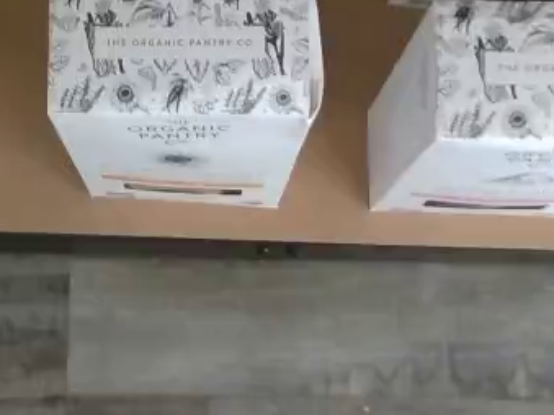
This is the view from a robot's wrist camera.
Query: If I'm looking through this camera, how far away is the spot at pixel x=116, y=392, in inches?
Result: It's 26.1 inches away.
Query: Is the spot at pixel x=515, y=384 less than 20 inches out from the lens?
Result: no
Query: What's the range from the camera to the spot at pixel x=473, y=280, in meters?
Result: It's about 0.699 meters away.
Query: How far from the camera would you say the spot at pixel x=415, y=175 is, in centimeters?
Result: Around 52.7 centimeters.
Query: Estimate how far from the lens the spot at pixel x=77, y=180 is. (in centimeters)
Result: I'd estimate 62.1 centimeters.
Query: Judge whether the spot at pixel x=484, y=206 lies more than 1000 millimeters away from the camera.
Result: no
